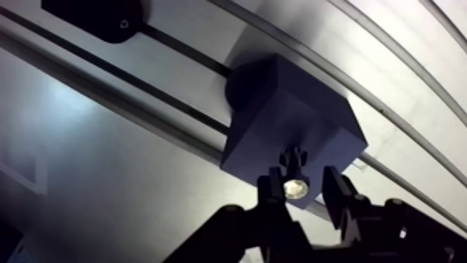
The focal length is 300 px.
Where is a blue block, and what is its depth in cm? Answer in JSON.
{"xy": [292, 113], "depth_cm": 18.0}
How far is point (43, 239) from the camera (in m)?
0.408
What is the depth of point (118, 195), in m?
0.321
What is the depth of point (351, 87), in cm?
24.6
